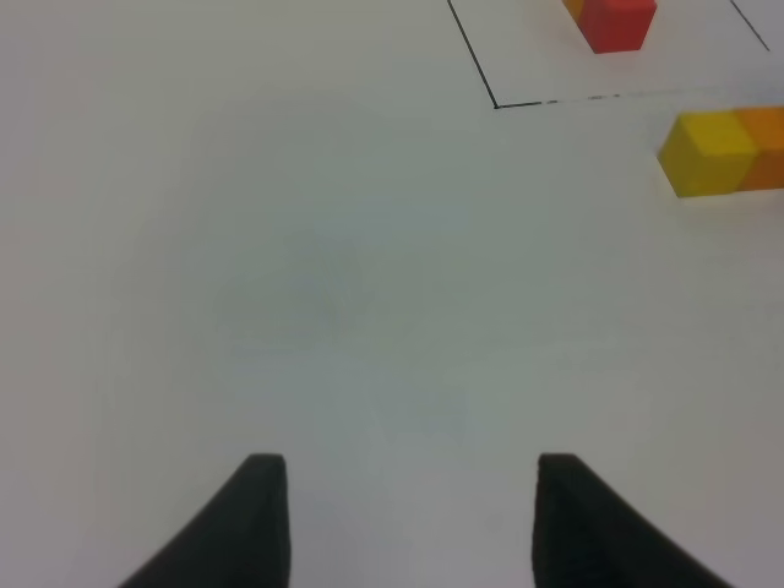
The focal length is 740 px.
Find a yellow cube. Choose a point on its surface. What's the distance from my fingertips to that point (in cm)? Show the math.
Where the fingertips would meet: pixel (418, 479), depth ≈ 12.4 cm
Yellow cube: pixel (706, 153), depth ≈ 47.6 cm
Ahead = object depth - fingertip depth = 47.6 - 12.4 = 35.2 cm
Right of the fingertips ≈ 19.2 cm
Down from the fingertips ≈ -12.2 cm
Straight-line distance = √(ahead² + right² + down²) = √(35.2² + 19.2² + (-12.2)²) = 41.9 cm
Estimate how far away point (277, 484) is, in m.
0.111
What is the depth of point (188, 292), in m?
0.416
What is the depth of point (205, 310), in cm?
40.9
